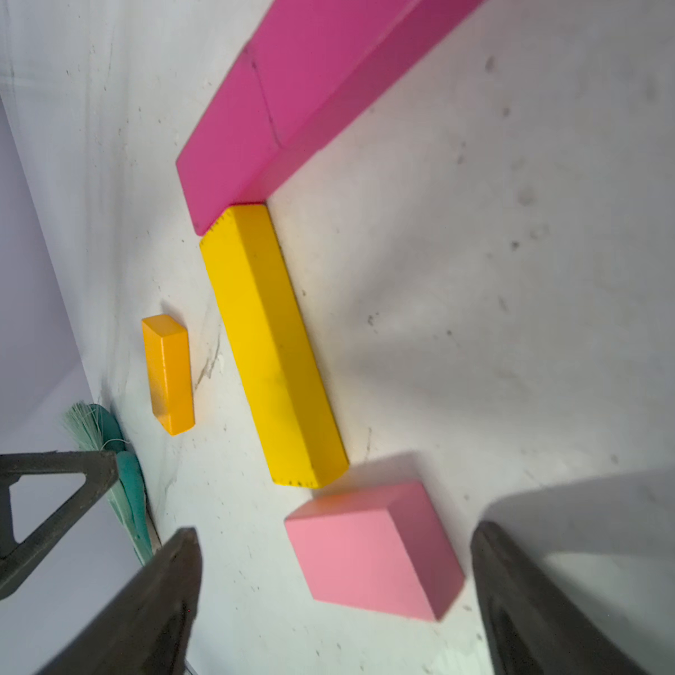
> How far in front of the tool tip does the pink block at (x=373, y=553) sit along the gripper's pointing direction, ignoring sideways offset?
9 mm
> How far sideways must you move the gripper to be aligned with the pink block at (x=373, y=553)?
right 11 mm
